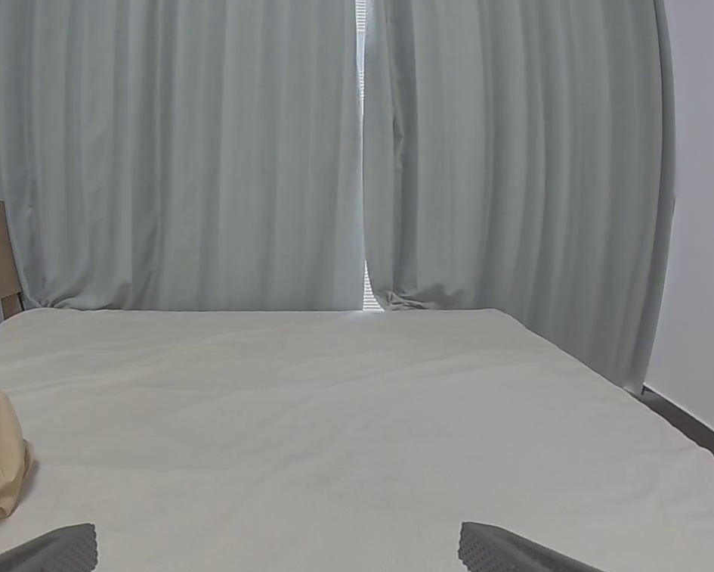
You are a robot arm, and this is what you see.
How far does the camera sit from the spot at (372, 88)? 134 centimeters.
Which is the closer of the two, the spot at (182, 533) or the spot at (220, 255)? The spot at (182, 533).
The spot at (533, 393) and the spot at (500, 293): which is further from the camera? The spot at (500, 293).
